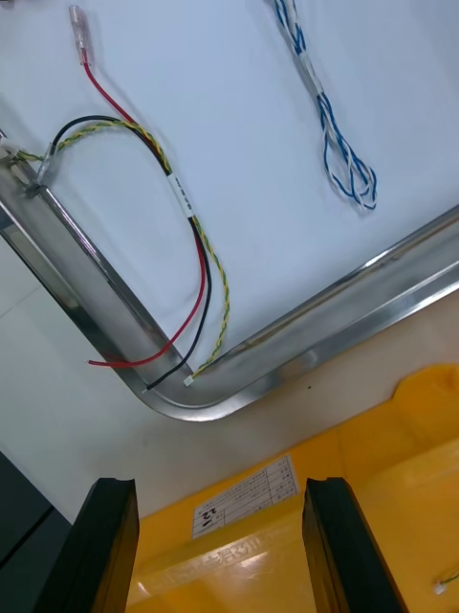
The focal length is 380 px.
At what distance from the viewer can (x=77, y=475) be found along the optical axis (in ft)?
0.90

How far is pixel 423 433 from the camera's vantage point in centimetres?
18.0

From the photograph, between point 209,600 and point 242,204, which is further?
point 209,600

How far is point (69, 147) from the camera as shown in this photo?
19.5 cm

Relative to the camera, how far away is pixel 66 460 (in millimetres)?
271

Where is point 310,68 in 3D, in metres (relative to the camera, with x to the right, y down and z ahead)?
(0.041, -0.110, 0.172)

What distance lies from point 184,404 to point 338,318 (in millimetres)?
94

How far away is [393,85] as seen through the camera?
0.562ft

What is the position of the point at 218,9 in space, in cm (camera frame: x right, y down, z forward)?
(-0.1, -13.4, 16.9)

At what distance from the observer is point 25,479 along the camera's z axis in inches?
11.01

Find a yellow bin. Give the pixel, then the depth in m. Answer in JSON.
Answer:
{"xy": [383, 479], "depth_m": 0.165}

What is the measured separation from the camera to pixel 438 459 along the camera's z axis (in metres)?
0.16

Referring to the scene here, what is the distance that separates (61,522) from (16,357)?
0.14 m

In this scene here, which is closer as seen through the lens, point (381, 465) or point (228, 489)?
point (381, 465)

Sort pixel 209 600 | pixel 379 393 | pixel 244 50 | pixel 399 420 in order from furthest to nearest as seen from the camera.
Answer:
pixel 209 600, pixel 379 393, pixel 399 420, pixel 244 50

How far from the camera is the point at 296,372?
0.619ft

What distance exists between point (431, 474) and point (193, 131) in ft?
0.63
